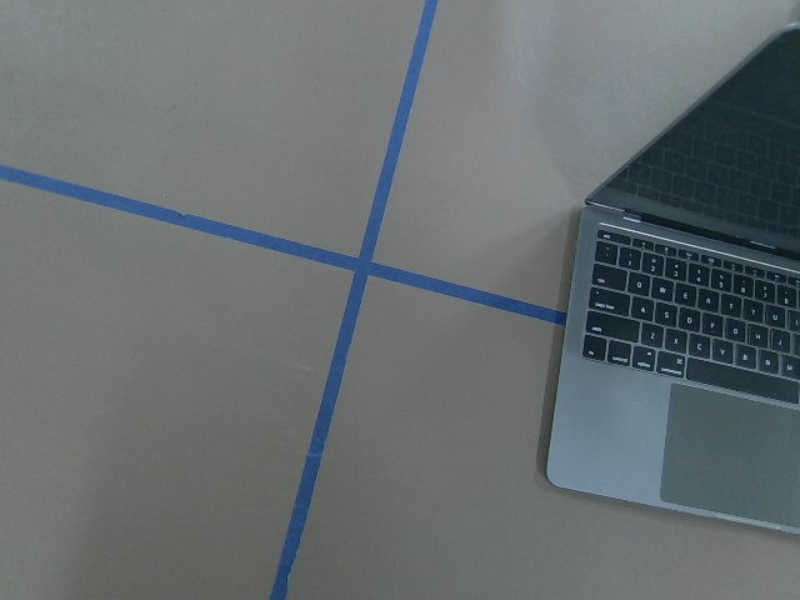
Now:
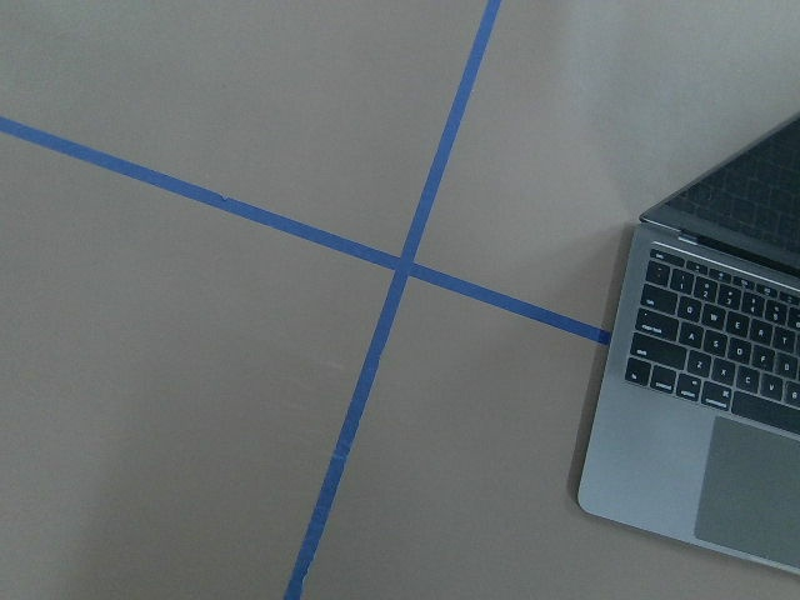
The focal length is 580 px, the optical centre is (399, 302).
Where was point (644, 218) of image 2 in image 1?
[589, 201]
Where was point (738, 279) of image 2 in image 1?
[682, 252]
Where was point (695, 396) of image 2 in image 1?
[651, 366]
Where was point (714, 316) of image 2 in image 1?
[663, 289]
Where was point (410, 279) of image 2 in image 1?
[370, 278]
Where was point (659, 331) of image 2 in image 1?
[612, 308]
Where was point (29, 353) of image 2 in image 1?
[2, 380]
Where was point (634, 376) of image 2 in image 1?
[591, 353]
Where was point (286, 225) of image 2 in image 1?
[245, 236]
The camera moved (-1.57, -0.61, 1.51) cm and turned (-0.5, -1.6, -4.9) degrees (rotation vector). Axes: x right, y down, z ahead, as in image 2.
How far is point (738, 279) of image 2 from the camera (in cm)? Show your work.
In image 1: (682, 252)
Lens distortion: small
Corrected for the turn = (682, 252) rotated by (0.5, 1.6, 4.9) degrees = (706, 272)
Disparity in x = 706 - 738 = -32 px
Pixels from centre = 706 - 399 = 307 px
Depth = (focal length × move right - pixels from centre × move ahead) / disparity = (580 × (-1.57) - 307 × 1.51) / (-32) = (-910.6 - 463.57) / (-32) = -1374.17 / (-32) = 42.9 cm
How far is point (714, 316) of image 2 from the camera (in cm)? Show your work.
In image 1: (663, 289)
Lens distortion: small
Corrected for the turn = (663, 289) rotated by (0.5, 1.6, 4.9) degrees = (683, 307)
Disparity in x = 683 - 714 = -31 px
Pixels from centre = 683 - 399 = 284 px
Depth = (focal length × move right - pixels from centre × move ahead) / disparity = (580 × (-1.57) - 284 × 1.51) / (-31) = (-910.6 - 428.84) / (-31) = -1339.44 / (-31) = 43.2 cm
